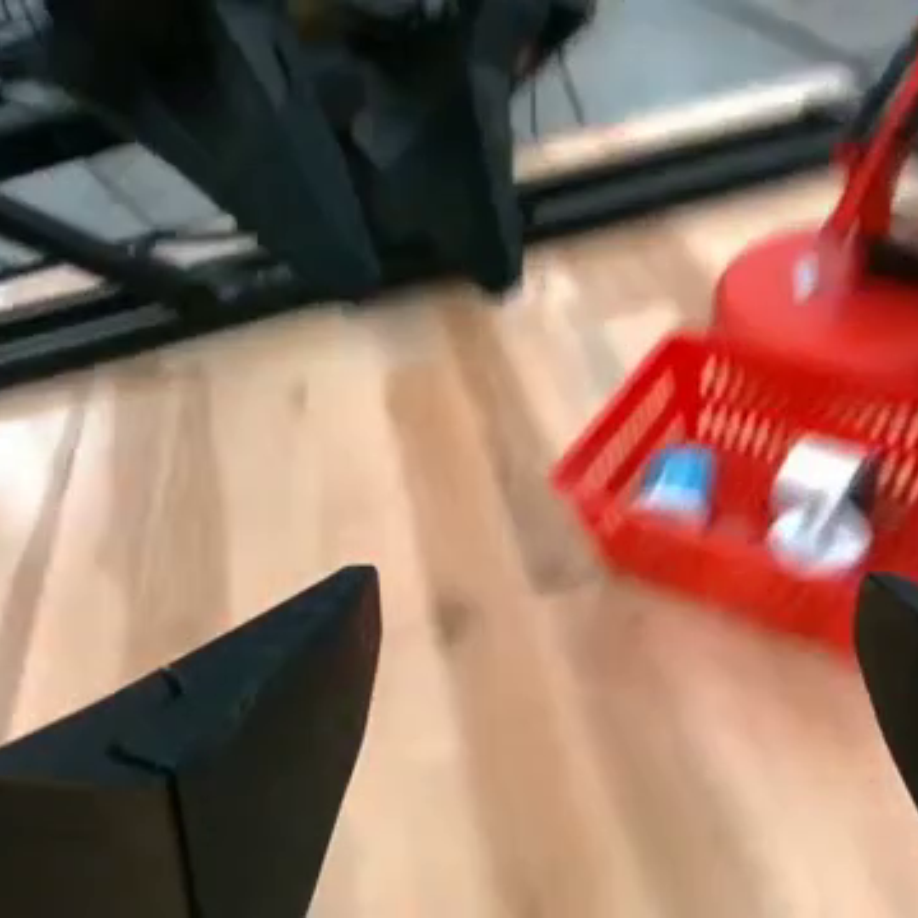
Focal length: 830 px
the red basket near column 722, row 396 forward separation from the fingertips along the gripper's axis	10.9 in
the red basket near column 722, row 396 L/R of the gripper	right
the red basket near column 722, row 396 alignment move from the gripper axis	2.8 in to the right, 2.0 in down
